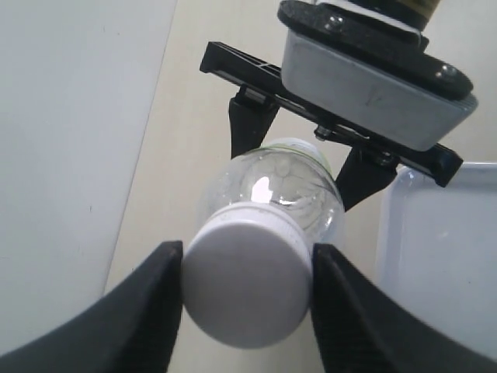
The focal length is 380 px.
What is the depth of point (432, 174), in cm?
18.5
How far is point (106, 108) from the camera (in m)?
0.410
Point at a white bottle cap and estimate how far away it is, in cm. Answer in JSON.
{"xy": [247, 268], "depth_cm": 10.3}
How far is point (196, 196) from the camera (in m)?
0.388
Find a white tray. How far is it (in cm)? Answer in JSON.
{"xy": [437, 252], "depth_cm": 28.7}
